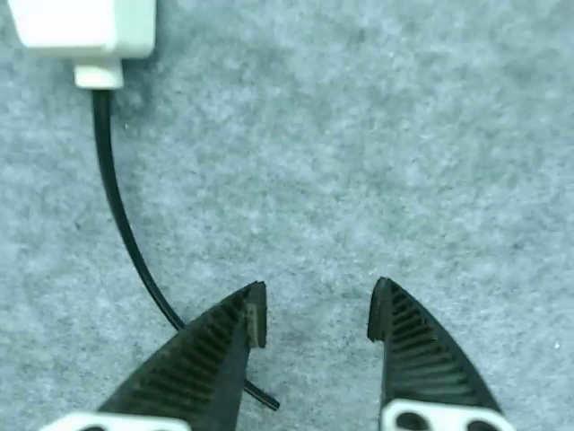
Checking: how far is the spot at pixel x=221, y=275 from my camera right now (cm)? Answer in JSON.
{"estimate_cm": 14.1}
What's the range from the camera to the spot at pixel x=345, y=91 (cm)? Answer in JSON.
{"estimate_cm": 11.9}
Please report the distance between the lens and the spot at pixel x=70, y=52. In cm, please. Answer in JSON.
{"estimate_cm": 9.8}
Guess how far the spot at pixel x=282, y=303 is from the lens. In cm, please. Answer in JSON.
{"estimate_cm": 14.5}
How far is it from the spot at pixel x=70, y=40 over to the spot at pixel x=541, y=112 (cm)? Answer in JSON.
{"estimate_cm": 12.9}
